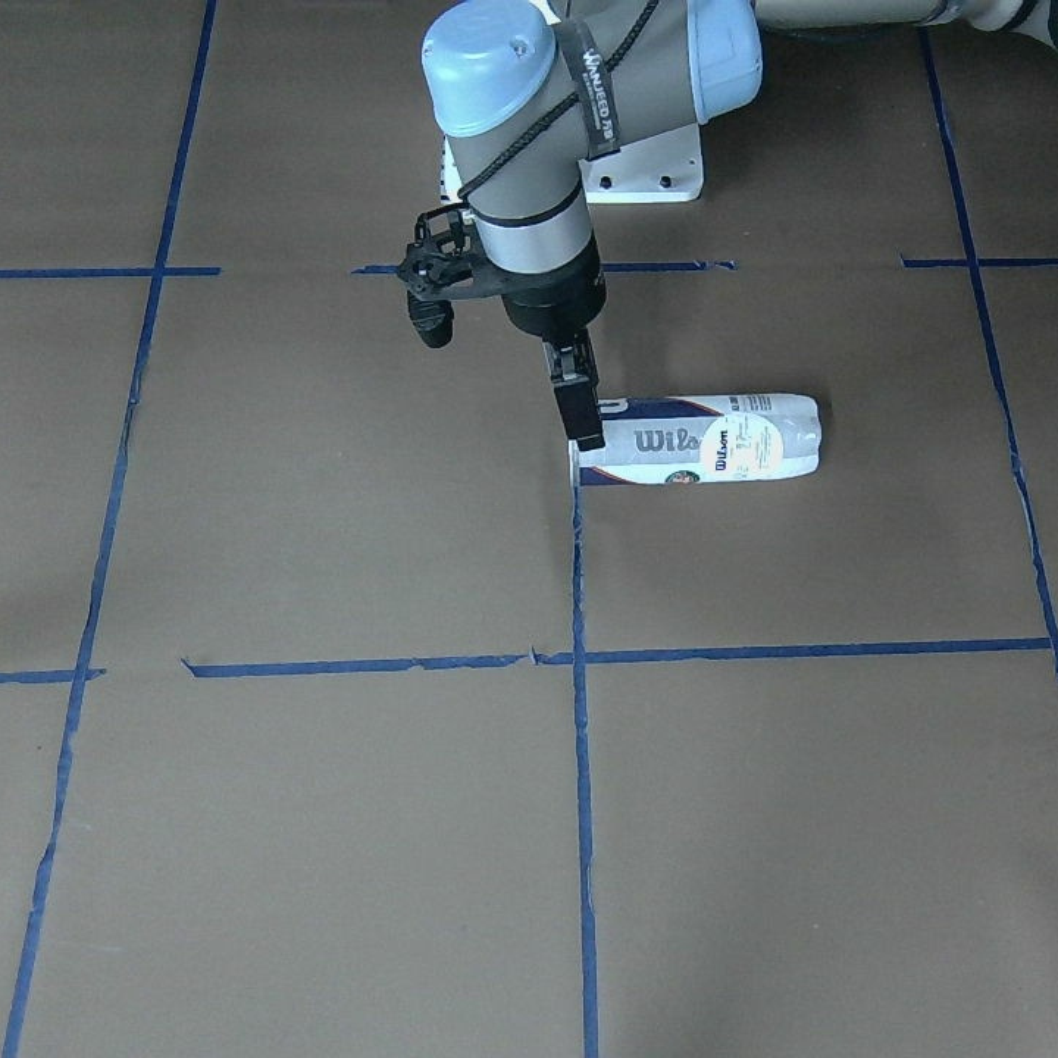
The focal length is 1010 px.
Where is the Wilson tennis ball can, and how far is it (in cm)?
(691, 438), 85.7 cm
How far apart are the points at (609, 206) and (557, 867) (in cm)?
64.0
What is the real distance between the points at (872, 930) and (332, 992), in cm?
39.5
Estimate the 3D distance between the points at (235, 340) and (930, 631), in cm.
67.7
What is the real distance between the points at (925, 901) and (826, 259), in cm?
60.5
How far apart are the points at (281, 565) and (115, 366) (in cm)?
26.2
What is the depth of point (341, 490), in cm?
88.5
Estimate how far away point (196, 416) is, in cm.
91.3
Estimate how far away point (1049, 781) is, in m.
0.811
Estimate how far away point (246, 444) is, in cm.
89.6
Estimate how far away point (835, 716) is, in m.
0.823
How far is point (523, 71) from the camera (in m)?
0.562
